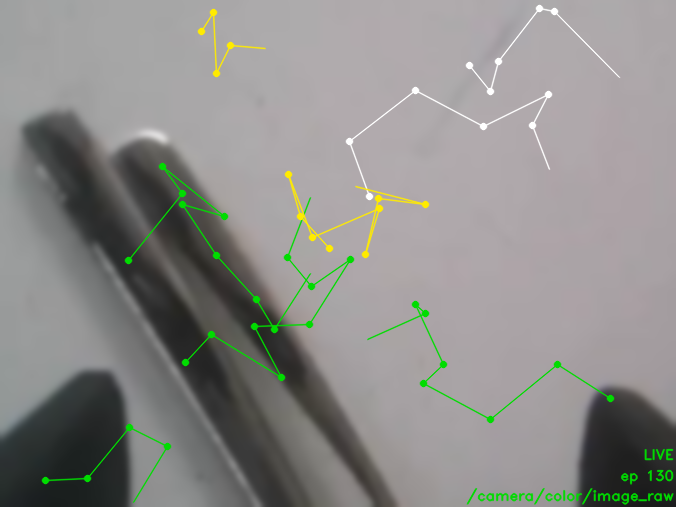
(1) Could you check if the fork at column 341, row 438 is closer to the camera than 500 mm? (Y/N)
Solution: Y.
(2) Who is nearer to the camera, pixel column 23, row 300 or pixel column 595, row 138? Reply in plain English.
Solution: Comparing pixel column 23, row 300 and pixel column 595, row 138, the smaller distance from the camera belongs to pixel column 23, row 300.
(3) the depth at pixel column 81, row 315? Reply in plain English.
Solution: The scene depth at pixel column 81, row 315 is 180 mm.
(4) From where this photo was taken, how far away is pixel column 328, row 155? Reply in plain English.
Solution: In this image, the depth of pixel column 328, row 155 is roughly 198 mm.
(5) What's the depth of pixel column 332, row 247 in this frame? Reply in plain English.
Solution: Pixel column 332, row 247 appears at a camera distance of 198 mm.
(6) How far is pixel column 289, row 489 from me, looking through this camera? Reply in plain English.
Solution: Seen from the camera, pixel column 289, row 489 lies at a depth of 187 mm.
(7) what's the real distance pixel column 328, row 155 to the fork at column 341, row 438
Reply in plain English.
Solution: A straight line from pixel column 328, row 155 to the fork at column 341, row 438 would be 59 mm long.
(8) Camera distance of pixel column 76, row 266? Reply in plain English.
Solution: In camera coordinates, pixel column 76, row 266 has a depth of 180 mm.
